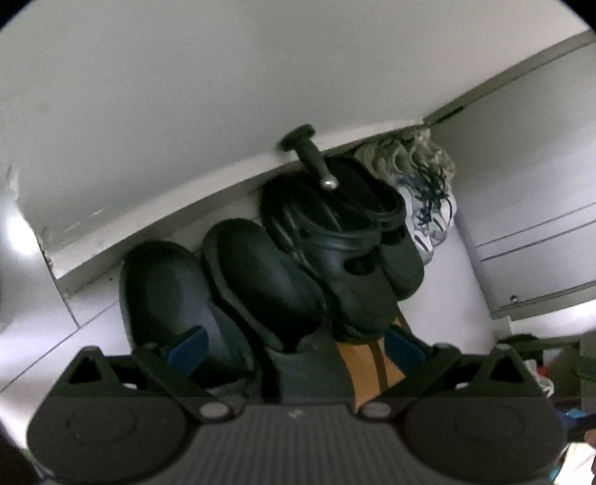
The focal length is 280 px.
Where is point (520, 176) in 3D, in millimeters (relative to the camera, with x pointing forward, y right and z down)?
(561, 642, -244)

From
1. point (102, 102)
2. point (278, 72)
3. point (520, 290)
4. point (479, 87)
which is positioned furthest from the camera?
point (520, 290)

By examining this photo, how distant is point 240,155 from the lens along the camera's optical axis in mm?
243

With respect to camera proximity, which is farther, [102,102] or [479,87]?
[479,87]

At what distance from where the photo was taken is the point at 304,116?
24.5 centimetres

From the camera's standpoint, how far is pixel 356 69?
0.649 feet

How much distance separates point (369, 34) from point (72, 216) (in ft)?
0.81

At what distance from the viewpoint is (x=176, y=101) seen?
12.1 centimetres

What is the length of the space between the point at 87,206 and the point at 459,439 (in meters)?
0.22

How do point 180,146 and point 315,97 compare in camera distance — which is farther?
point 315,97

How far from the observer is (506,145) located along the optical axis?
0.55m

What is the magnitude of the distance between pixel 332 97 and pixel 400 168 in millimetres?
222

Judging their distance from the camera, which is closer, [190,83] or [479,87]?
[190,83]

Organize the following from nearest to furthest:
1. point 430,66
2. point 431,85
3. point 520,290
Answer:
1. point 430,66
2. point 431,85
3. point 520,290

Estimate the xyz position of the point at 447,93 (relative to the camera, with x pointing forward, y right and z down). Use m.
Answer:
(0.480, 0.353, -0.391)

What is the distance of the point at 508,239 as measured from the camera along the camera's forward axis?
671 millimetres

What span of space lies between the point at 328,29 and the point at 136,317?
0.27 m

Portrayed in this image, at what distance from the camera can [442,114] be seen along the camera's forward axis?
2.095 ft

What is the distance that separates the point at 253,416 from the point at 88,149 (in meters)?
0.14

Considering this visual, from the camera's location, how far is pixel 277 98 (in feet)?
0.61

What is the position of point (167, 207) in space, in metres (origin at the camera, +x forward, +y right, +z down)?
(0.218, -0.112, -0.047)

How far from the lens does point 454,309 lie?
1.816 ft

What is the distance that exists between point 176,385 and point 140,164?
143 mm
